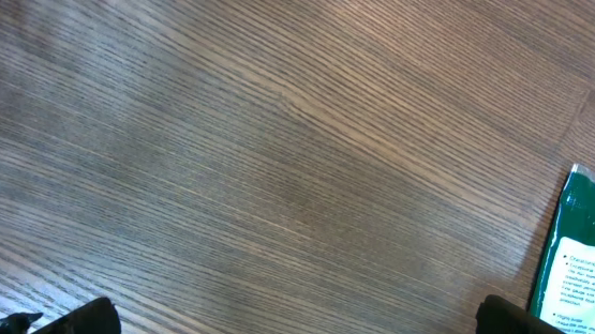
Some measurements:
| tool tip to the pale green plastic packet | 23.0 cm |
